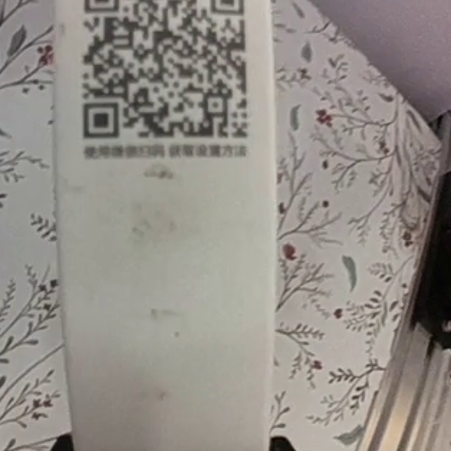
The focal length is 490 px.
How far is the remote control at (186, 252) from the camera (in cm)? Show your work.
Real size ≈ 3.5 cm
Endpoints: (58, 252), (276, 252)
Apparent size = 276 − 58 = 218 px
Depth = focal length × real size / apparent size = 490 × 3.5 / 218 = 7.9 cm
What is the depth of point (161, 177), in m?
0.075
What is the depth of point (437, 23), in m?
0.483
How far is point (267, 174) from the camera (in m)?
0.077
